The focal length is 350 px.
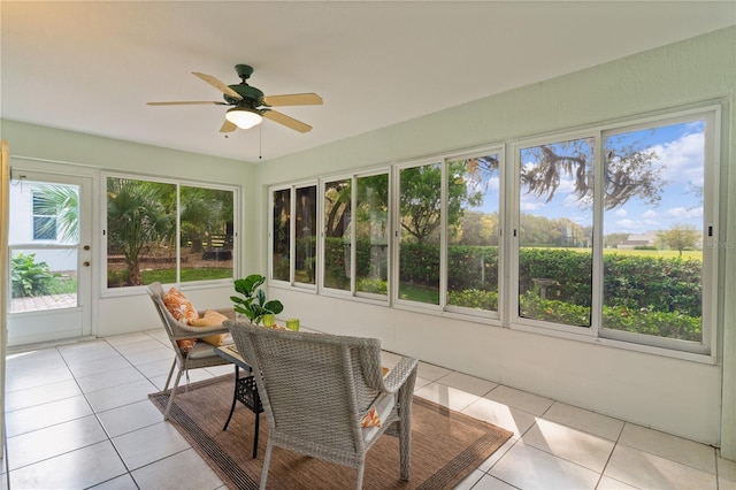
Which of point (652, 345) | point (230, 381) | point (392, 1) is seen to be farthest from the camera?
point (230, 381)

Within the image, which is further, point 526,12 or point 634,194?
point 634,194

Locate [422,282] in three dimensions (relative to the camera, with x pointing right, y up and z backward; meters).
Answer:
(0.60, -0.41, -3.80)

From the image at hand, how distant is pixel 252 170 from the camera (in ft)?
19.8

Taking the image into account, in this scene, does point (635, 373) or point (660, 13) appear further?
point (635, 373)

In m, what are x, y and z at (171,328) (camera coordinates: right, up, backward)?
(-1.43, -0.61, -2.53)

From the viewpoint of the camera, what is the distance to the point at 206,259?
18.3 ft

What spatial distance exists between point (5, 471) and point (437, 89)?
3.86 m

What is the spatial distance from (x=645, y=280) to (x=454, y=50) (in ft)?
7.03

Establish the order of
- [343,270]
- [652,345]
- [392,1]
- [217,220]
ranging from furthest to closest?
[217,220], [343,270], [652,345], [392,1]

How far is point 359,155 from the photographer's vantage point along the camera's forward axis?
438 cm

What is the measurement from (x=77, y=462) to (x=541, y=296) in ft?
11.2

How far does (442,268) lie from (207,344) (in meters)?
2.29

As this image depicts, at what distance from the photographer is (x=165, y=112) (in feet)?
11.7

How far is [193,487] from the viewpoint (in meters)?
1.82

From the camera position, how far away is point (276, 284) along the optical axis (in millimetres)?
5766

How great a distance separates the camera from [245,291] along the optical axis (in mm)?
2469

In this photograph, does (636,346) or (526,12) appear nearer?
(526,12)

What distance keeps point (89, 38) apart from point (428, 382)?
144 inches

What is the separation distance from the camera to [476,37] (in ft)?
7.41

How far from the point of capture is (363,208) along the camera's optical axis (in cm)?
446

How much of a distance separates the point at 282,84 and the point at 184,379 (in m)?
2.78

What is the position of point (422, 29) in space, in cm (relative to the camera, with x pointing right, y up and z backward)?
(34, 135, -218)
